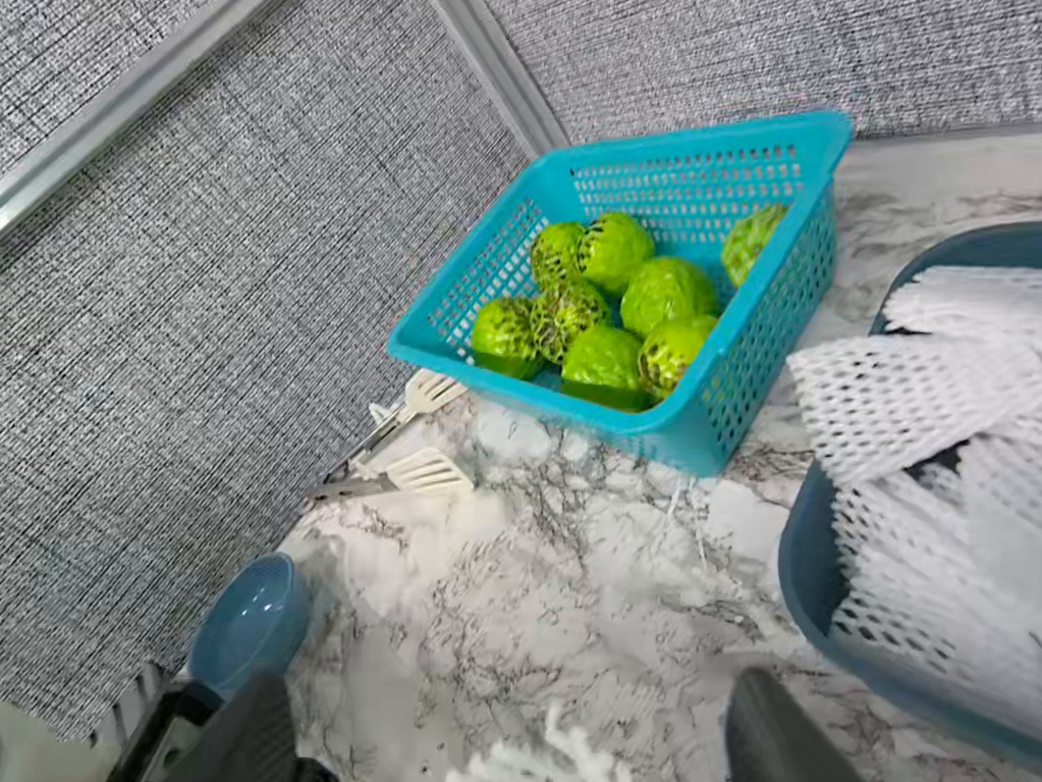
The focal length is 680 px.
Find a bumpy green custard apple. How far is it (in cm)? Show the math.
Pixel: (616, 247)
Edges: (591, 279), (636, 221)
Size in the image = √((636 - 591)² + (279 - 221)²) = 73 px
Real size ≈ 6.3 cm
Depth = focal length × real size / size in the image = 680 × 6.3 / 73 = 58.7 cm
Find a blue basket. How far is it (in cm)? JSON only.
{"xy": [691, 178], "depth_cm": 58.5}
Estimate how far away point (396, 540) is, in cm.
62.1
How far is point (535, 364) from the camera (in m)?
0.625
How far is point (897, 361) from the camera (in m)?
0.333
